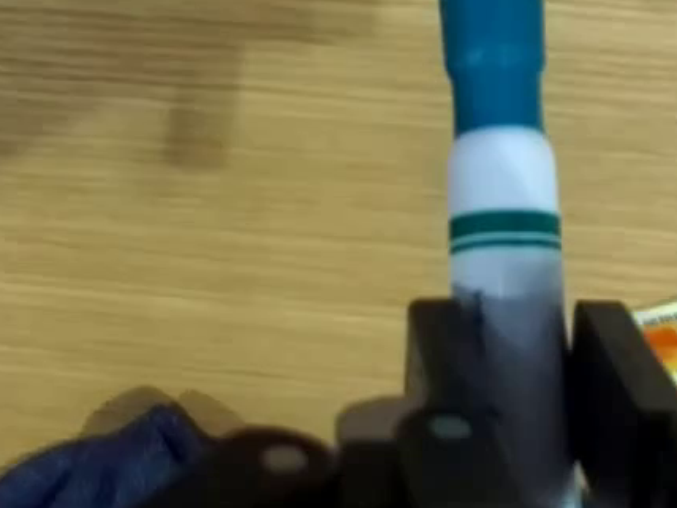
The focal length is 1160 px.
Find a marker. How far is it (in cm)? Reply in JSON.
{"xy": [503, 206], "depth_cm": 17.4}
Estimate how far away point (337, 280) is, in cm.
45.4
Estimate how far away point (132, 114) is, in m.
0.425
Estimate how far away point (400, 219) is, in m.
0.435
